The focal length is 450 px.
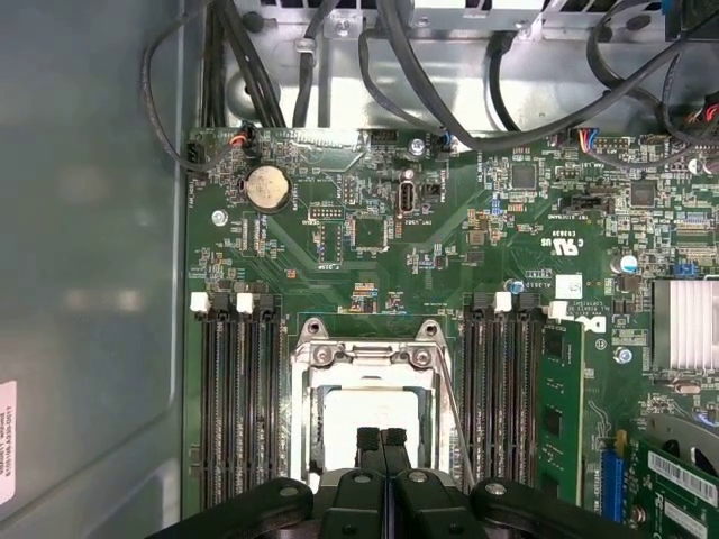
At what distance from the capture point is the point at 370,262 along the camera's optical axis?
0.214 m

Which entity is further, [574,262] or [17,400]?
[574,262]

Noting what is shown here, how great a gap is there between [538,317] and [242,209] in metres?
0.149

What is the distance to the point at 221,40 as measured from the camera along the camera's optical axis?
0.754 feet

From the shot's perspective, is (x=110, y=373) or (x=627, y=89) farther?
(x=627, y=89)

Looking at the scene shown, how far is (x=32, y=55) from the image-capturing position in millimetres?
117

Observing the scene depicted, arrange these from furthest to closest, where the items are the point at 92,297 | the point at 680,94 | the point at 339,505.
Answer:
1. the point at 680,94
2. the point at 92,297
3. the point at 339,505

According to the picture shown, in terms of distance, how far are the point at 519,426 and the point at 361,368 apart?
3.15 inches

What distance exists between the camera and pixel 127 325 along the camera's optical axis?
0.552ft

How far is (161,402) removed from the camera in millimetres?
196

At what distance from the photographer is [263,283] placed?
0.702 feet

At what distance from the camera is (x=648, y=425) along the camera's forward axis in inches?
7.48

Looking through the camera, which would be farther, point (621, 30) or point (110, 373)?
point (621, 30)

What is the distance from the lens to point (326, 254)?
21.4 centimetres

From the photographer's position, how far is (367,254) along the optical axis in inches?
8.44

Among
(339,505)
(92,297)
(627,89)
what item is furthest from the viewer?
(627,89)

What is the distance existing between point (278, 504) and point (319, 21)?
217 millimetres

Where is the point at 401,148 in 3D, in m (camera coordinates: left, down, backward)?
(-0.022, -0.061, -0.215)

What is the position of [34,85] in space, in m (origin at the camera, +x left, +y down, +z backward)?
(0.087, -0.051, -0.118)

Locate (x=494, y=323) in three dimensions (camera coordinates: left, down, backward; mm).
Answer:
(-65, 23, -210)

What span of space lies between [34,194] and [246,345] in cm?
11.3

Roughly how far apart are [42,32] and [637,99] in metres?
0.242

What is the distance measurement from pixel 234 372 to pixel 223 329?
0.021m
